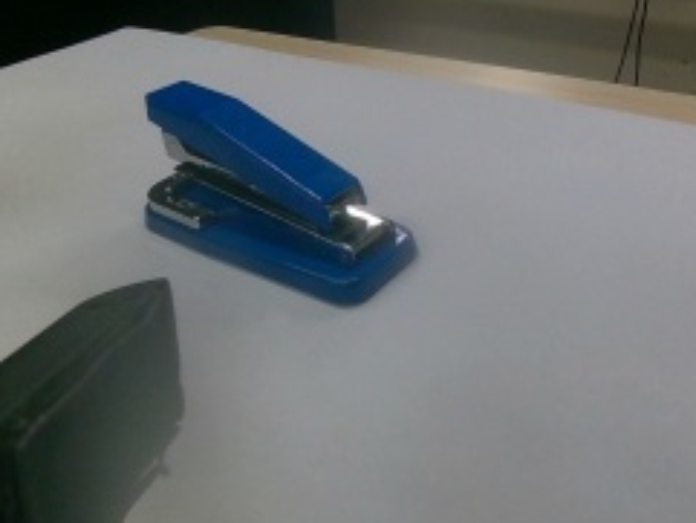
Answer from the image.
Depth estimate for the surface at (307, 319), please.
242 mm.

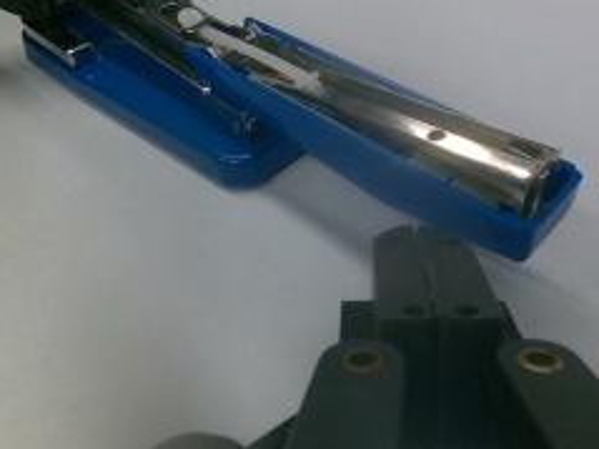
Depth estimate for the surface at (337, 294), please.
140 mm.

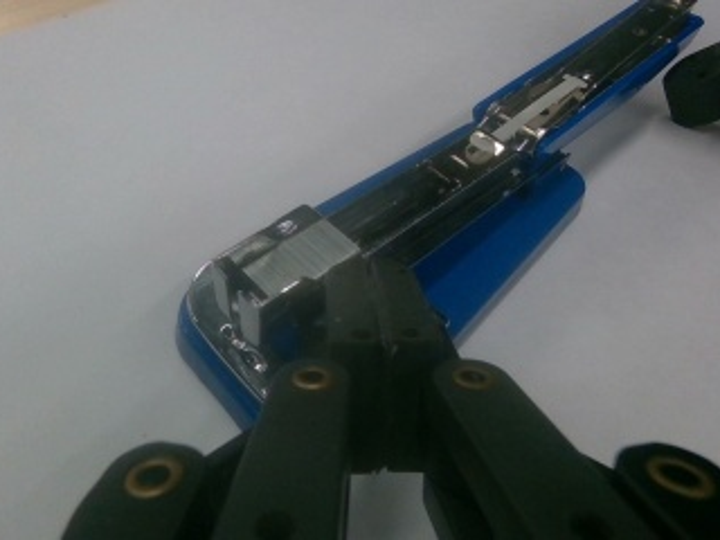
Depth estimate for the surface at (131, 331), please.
124 mm.

